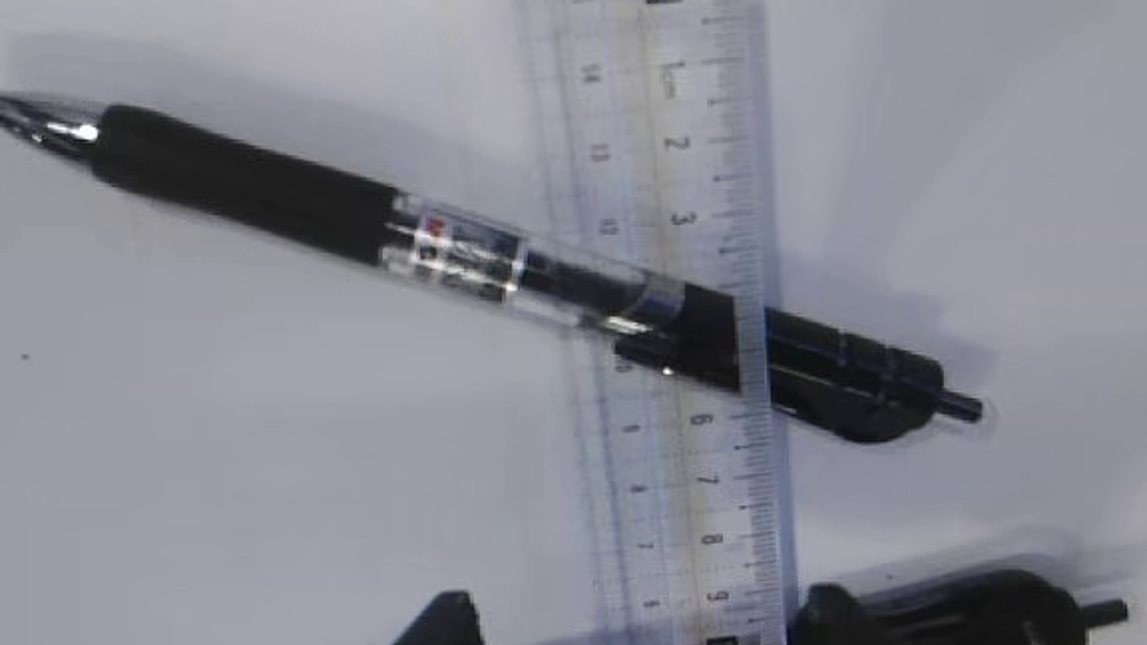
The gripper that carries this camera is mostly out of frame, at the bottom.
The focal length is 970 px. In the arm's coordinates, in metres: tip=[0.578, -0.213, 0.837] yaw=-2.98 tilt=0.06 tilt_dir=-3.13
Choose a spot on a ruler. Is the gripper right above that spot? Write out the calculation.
Ruler: pixel (680, 430)
Where the gripper would land: (611, 466)
Offset right in the image ≈ 0.010 m
Offset up in the image ≈ 0.006 m
Image right, in the arm's axes = (cos(yaw), sin(yaw)) = (cos(-2.98), sin(-2.98)) = (-0.987, -0.161)
Image up, in the arm's axes = (-sin(yaw), cos(yaw)) = (0.161, -0.987)
Move = offset right × image right + offset up × image up = 0.010 × (-0.987, -0.161) + 0.006 × (0.161, -0.987) = (-0.009, -0.008) m
New position = tip + move = (0.578, -0.213) + (-0.009, -0.008) = (0.569, -0.221) m
Length of the move = √((-0.009)² + (-0.008)²) = 0.012 m
Lined up (within 0.02 m)? 0.012 < 0.02, so yes
